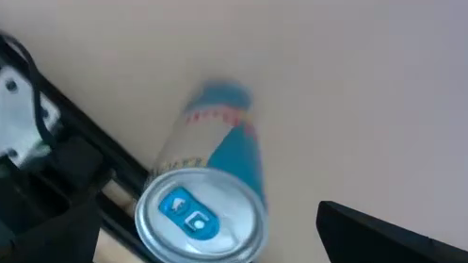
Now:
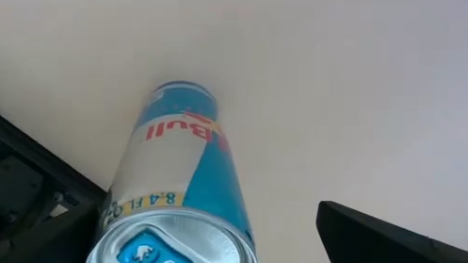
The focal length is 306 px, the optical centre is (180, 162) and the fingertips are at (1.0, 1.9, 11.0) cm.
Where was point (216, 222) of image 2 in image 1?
[233, 182]
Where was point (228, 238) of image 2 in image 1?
[244, 197]
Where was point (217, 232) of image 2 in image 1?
[235, 192]
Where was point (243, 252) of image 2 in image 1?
[255, 210]
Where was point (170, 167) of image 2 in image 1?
[201, 140]
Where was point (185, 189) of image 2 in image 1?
[210, 156]
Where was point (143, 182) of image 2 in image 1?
[179, 150]
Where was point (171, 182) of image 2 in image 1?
[200, 150]
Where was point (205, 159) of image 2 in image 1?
[229, 139]
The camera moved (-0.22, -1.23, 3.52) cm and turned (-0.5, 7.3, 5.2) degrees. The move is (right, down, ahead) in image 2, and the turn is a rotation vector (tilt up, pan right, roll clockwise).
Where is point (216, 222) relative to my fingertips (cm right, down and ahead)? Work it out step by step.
In image 1: (233, 182)
Lens distortion: small
Without the rotation = (233, 182) rotated by (0.5, -7.3, -5.2) degrees = (195, 176)
Parallax in y = 176 - 222 = -46 px
Pixels from centre = 176 - 162 = 14 px
Depth = (focal length * move down - pixels from centre * move ahead) / parallax = (306 * (-1.23) - 14 * 3.52) / (-46) = (-376.38 - 49.28) / (-46) = -425.66 / (-46) = 9.3 cm
Right of the camera = (x - centre x) * depth / focal length = (216 - 180) * 9.3 / 306 = 1.1 cm
Down from the camera = (y - centre y) * depth / focal length = (222 - 162) * 9.3 / 306 = 1.8 cm
Offset = (right, down, depth) - fingertips = (1.1, 1.8, 9.3) - (1.0, 1.9, 11.0) = (0.1, -0.1, -1.7) cm
Between the fingers? yes
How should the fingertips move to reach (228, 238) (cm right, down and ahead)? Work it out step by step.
In image 1: (244, 197)
Lens distortion: small
Without the rotation = (244, 197) rotated by (0.5, -7.3, -5.2) degrees = (207, 190)
Parallax in y = 190 - 238 = -48 px
Pixels from centre = 190 - 162 = 28 px
Depth = (focal length * move down - pixels from centre * move ahead) / parallax = (306 * (-1.23) - 28 * 3.52) / (-48) = (-376.38 - 98.56) / (-48) = -474.94 / (-48) = 9.9 cm
Right of the camera = (x - centre x) * depth / focal length = (228 - 180) * 9.9 / 306 = 1.6 cm
Down from the camera = (y - centre y) * depth / focal length = (238 - 162) * 9.9 / 306 = 2.5 cm
Offset = (right, down, depth) - fingertips = (1.6, 2.5, 9.9) - (1.0, 1.9, 11.0) = (0.6, 0.6, -1.1) cm
Between the fingers? yes
